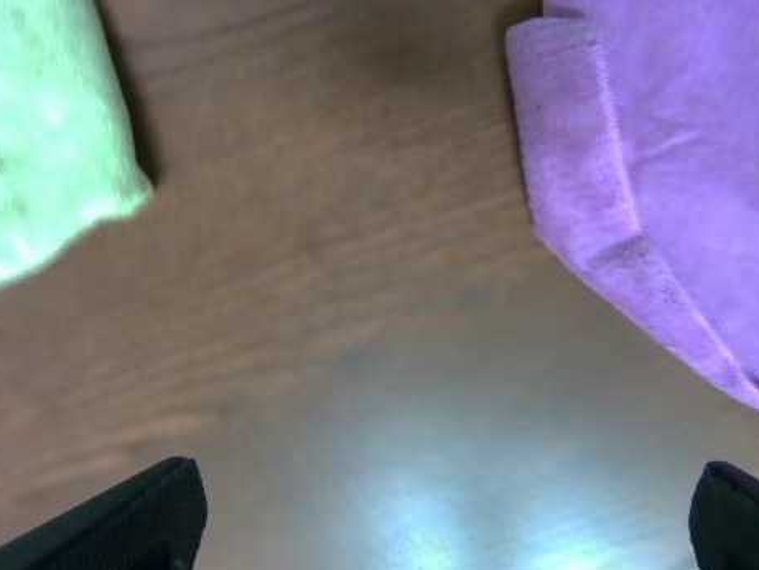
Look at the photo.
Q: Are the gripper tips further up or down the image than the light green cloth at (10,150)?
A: down
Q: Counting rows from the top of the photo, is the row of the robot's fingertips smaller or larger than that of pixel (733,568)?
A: smaller
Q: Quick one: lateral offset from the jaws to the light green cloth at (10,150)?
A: left by 23.4 centimeters
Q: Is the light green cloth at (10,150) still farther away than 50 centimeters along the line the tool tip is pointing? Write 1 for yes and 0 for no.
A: 0
